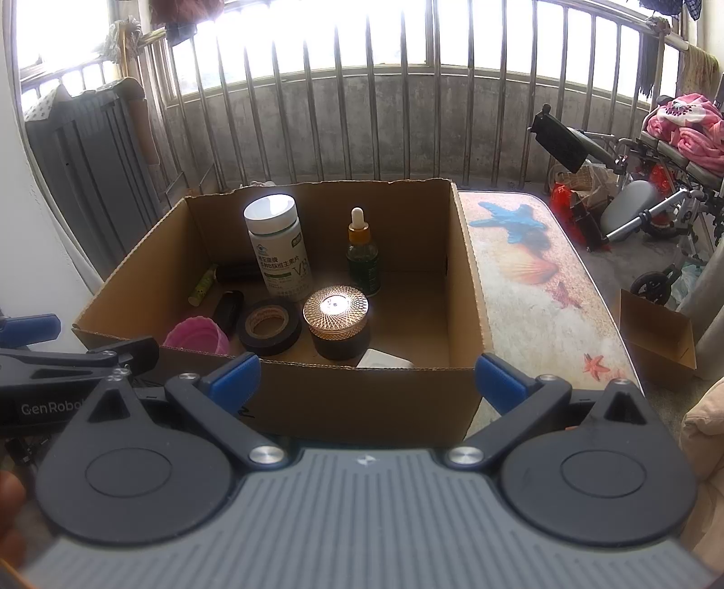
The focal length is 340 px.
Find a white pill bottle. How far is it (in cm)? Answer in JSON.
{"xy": [278, 249], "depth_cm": 32.4}
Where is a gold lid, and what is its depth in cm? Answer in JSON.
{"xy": [337, 321], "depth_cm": 28.6}
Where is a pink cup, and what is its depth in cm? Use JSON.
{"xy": [198, 338], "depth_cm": 31.8}
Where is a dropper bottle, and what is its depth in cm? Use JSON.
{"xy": [362, 253], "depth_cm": 33.9}
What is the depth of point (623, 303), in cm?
81.4
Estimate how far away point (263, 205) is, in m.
0.325
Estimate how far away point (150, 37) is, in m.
1.229
